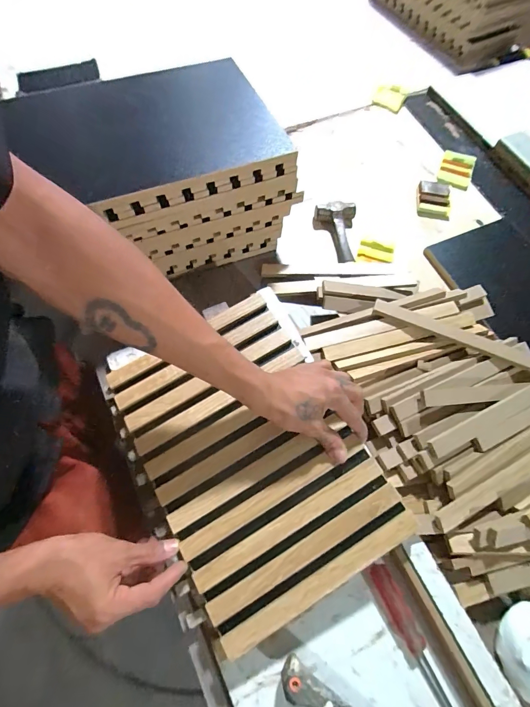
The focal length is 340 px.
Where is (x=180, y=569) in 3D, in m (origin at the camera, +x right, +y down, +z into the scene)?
(-0.088, 0.226, 0.356)

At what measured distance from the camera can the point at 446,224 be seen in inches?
25.99

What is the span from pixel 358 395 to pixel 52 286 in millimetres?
319

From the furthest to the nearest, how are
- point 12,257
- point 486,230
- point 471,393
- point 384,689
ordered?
point 486,230 > point 471,393 > point 384,689 > point 12,257

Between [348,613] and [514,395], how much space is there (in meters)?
0.345

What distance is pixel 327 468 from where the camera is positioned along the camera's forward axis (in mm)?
391

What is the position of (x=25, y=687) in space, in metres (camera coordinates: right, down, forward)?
(-0.917, 1.280, 1.306)

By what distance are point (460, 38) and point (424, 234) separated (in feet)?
2.205

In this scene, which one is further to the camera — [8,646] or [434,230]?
[8,646]

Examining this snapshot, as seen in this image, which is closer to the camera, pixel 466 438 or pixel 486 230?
pixel 466 438

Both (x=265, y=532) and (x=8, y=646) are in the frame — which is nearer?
(x=265, y=532)

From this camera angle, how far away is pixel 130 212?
1.379 ft

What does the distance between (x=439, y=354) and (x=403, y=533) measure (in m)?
0.251

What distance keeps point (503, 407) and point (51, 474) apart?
590mm

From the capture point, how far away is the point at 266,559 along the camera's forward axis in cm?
36.6

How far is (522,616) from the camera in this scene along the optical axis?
1.280 ft

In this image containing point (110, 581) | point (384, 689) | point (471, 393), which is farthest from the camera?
point (471, 393)

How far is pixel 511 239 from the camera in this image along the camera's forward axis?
634mm

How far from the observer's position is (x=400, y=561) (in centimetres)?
38.1

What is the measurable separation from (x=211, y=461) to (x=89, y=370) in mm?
333

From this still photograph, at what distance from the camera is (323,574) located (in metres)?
0.354

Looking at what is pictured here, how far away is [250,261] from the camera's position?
0.589m

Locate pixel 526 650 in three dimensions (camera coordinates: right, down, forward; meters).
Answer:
(0.284, 0.321, 0.369)
